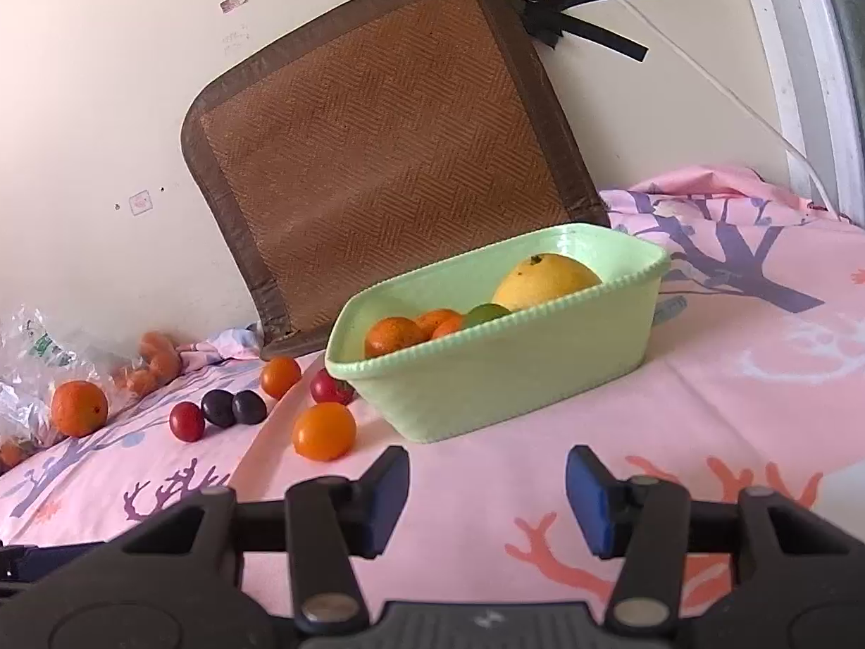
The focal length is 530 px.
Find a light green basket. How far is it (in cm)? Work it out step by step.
Pixel: (538, 356)
Edges: (348, 381), (659, 279)
Span in the image = sqrt((659 - 348)^2 + (381 - 279)^2) = 327 px
True span ≈ 14.5 cm
Distance = focal length * true span / span in the image = 530 * 14.5 / 327 = 23.5 cm
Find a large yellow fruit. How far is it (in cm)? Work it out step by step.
Pixel: (546, 276)
Edges: (494, 293), (583, 264)
Span in the image = sqrt((583 - 494)^2 + (293 - 264)^2) = 94 px
True span ≈ 4.6 cm
Distance = focal length * true span / span in the image = 530 * 4.6 / 94 = 25.9 cm
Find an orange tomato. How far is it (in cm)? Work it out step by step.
Pixel: (327, 426)
Edges: (324, 402), (324, 461)
Span in the image = 461 - 402 = 59 px
True span ≈ 3.0 cm
Distance = focal length * true span / span in the image = 530 * 3.0 / 59 = 26.9 cm
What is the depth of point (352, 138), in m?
0.498
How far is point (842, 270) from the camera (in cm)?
27.7
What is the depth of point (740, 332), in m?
0.253
